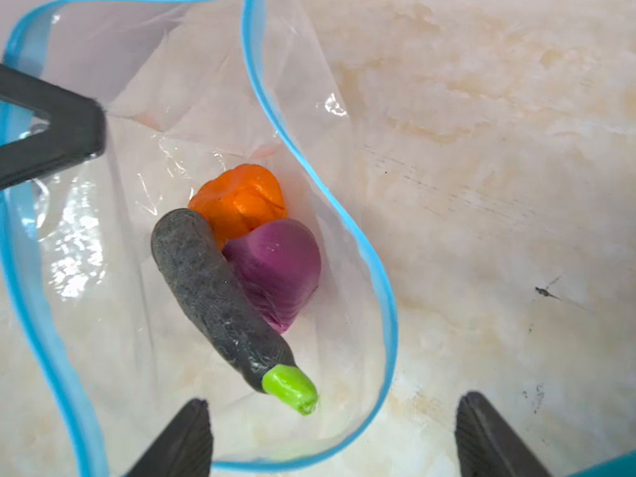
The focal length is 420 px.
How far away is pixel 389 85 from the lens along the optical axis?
0.374 metres

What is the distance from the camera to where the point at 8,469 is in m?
0.384

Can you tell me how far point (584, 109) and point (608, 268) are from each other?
0.378 feet

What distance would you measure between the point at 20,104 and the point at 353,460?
0.252 m

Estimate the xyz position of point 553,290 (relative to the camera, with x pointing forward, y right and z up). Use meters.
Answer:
(0.266, 0.149, -0.029)

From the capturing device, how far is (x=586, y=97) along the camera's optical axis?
29.8 centimetres

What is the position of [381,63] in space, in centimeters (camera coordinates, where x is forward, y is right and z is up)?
(38.9, 6.1, 16.1)

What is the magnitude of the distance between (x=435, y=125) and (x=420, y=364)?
17.8 centimetres

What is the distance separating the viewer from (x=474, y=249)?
0.293m

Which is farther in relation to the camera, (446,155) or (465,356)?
(446,155)

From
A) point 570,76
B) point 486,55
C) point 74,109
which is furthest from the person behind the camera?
point 486,55

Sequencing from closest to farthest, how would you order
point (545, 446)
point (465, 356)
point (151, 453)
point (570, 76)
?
point (151, 453)
point (545, 446)
point (465, 356)
point (570, 76)

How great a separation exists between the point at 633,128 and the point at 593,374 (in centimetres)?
16.1

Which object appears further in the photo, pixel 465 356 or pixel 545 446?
pixel 465 356

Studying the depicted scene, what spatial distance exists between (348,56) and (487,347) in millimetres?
284

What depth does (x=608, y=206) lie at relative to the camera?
26.9cm

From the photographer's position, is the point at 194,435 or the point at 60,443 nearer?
the point at 194,435

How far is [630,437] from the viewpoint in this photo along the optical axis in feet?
0.754

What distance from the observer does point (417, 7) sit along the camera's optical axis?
1.301ft

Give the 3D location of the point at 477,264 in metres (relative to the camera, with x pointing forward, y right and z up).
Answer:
(0.289, 0.110, -0.015)

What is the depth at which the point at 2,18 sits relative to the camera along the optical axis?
0.475 metres

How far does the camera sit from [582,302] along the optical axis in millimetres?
257

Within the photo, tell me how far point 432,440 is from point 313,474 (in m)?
0.079
